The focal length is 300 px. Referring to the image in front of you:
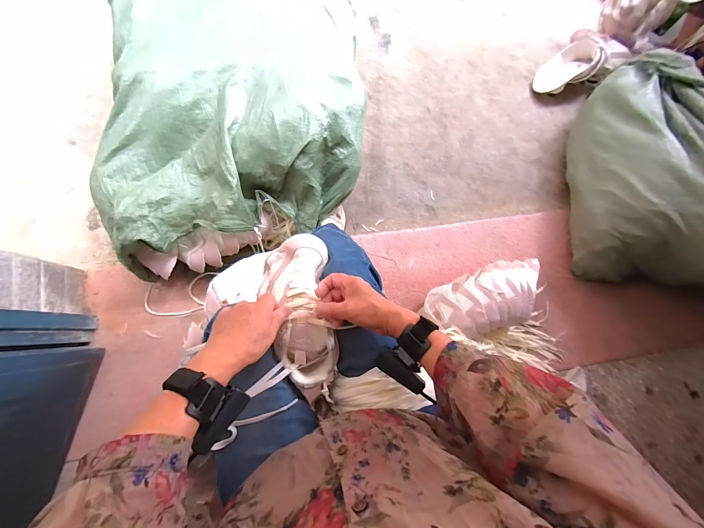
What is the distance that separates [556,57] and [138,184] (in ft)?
5.29

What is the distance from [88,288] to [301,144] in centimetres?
72.8

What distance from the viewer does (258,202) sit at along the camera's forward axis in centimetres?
76.7

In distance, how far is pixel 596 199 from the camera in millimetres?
875

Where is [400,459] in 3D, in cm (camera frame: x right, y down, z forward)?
(4.8, 19.5, 29.7)

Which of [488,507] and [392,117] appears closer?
[488,507]

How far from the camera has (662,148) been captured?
80.3 centimetres

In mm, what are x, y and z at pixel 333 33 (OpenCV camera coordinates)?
(-51, -643, 831)

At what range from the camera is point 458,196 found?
3.416 ft

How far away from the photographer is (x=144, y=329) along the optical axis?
0.83m

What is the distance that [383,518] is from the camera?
0.23m

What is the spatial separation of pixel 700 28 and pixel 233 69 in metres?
1.58

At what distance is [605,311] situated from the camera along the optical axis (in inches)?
37.19

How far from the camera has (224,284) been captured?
74.6 centimetres

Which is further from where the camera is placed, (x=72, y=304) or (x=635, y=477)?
(x=72, y=304)

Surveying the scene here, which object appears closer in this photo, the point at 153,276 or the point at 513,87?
the point at 153,276

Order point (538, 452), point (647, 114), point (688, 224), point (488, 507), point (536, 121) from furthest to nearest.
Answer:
point (536, 121), point (647, 114), point (688, 224), point (538, 452), point (488, 507)

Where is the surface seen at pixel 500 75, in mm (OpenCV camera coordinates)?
(598, -760, 1200)

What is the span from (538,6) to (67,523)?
6.638 ft

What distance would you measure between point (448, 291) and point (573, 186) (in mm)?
613

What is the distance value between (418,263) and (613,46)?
3.825 ft

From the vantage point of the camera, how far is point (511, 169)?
3.522 ft

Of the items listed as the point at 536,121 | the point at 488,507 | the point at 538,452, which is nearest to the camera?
the point at 488,507
